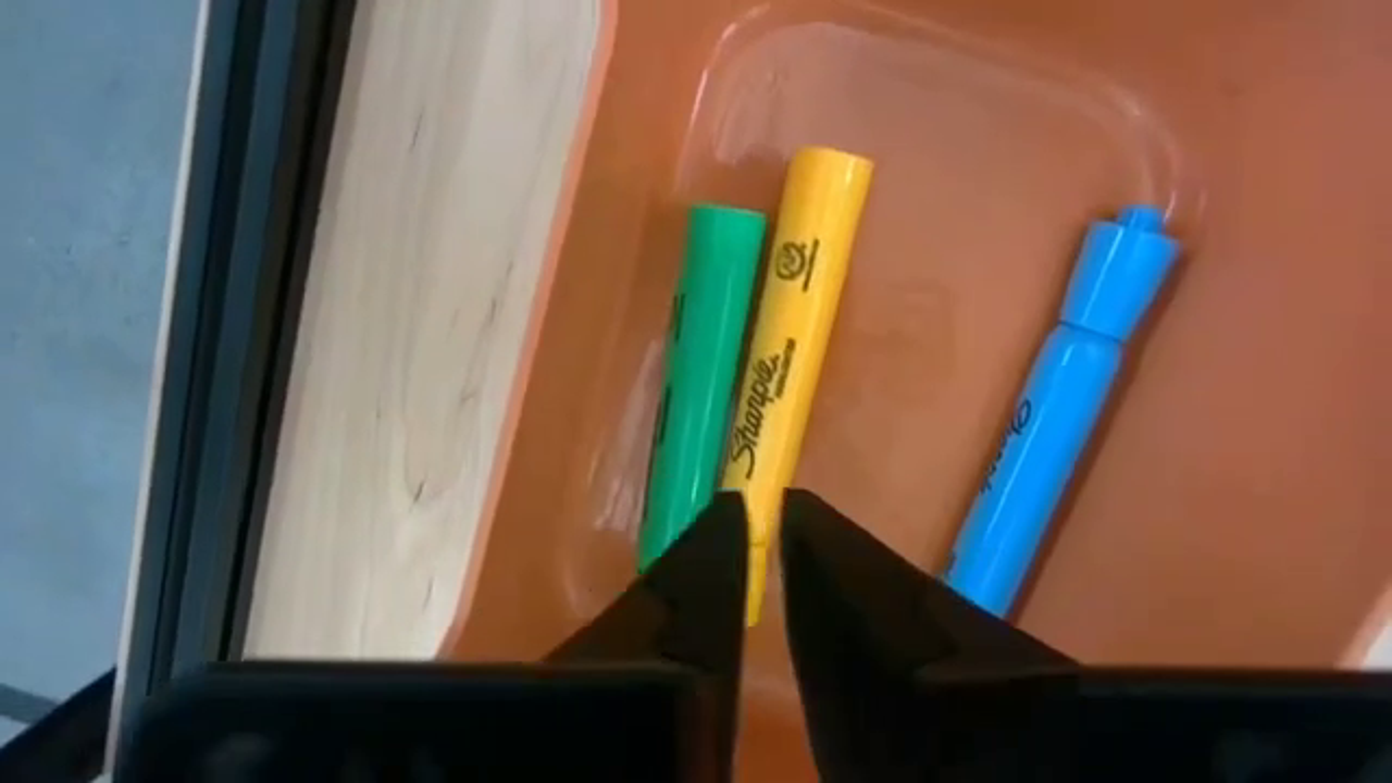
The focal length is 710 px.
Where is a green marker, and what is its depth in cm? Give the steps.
Pixel: (723, 229)
Endpoints: (664, 385), (730, 397)
Span in pixels = √((730 - 664)² + (397 - 385)²) = 67 px
Real span ≈ 1.6 cm
Depth = focal length × real span / span in pixels = 710 × 1.6 / 67 = 17.0 cm
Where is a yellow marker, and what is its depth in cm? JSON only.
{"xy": [829, 175], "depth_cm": 15.3}
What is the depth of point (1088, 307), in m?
0.159
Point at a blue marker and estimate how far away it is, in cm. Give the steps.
Pixel: (1127, 251)
Endpoints: (1024, 388), (1095, 421)
Span in pixels = √((1095 - 1024)² + (421 - 388)²) = 78 px
Real span ≈ 1.8 cm
Depth = focal length × real span / span in pixels = 710 × 1.8 / 78 = 16.4 cm
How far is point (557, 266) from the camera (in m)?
0.129
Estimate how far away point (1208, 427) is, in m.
0.145
